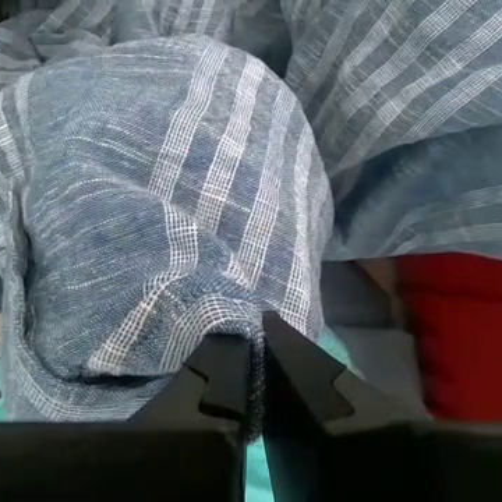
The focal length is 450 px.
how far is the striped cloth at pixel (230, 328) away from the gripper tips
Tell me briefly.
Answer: Measured at the fingertips, my distance to the striped cloth at pixel (230, 328) is 21 mm.
